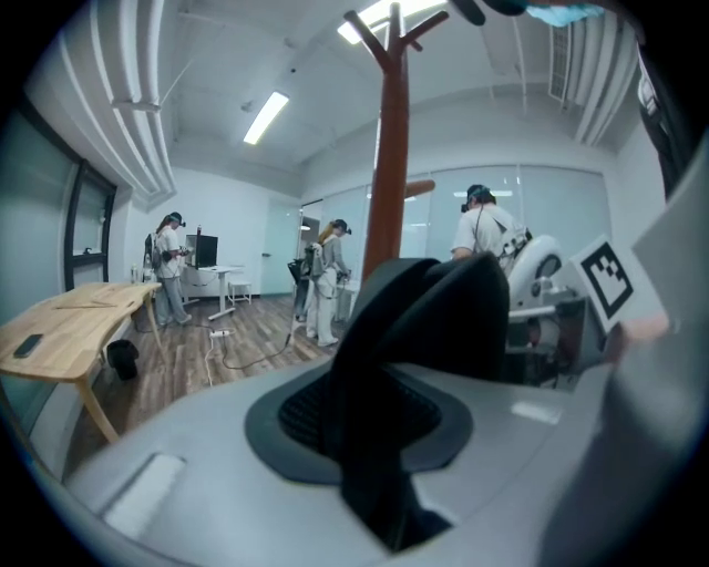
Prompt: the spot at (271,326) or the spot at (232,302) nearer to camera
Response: Between the spot at (271,326) and the spot at (232,302), the lens is nearest to the spot at (271,326).

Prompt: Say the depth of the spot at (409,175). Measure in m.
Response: The distance between the lens and the spot at (409,175) is 2.22 metres.

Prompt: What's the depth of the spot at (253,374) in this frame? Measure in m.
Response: Measured from the camera, the spot at (253,374) is 1.30 metres away.

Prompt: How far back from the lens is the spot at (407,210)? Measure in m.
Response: The z-distance from the camera to the spot at (407,210) is 2.26 metres.

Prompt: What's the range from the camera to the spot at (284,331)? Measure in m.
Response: The spot at (284,331) has a depth from the camera of 2.31 metres.

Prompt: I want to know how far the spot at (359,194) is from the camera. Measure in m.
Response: The spot at (359,194) has a depth from the camera of 2.83 metres.

